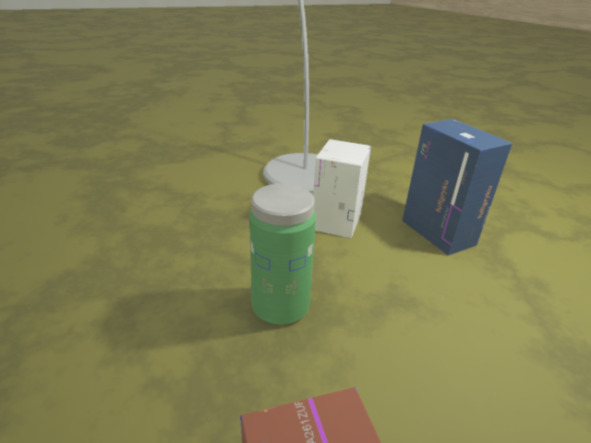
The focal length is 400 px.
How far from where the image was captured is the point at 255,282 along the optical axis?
0.436m

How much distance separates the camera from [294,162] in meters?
0.785

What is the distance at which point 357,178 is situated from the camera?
552mm

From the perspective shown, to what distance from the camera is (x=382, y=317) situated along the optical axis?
47.4 centimetres

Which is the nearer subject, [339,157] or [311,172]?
[339,157]

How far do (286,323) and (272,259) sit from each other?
91 mm

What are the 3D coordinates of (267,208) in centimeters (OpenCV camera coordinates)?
(-2.7, -1.3, 38.3)

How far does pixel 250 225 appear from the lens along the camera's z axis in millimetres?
404

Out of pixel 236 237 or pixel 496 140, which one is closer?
pixel 496 140

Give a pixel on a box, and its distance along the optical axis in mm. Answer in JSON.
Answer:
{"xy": [340, 186], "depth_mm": 568}

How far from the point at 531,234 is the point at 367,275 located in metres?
0.297

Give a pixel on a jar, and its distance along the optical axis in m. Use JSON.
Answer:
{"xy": [282, 252], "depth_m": 0.396}

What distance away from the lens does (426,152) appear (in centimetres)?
57.1

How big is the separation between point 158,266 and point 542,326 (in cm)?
48.0

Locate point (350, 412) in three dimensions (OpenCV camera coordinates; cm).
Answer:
(2.6, 9.0, 19.0)

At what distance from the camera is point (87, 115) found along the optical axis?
1.021 meters

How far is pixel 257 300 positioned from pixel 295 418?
0.263 meters

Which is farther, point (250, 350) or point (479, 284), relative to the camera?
point (479, 284)

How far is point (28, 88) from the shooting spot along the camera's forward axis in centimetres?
120.8
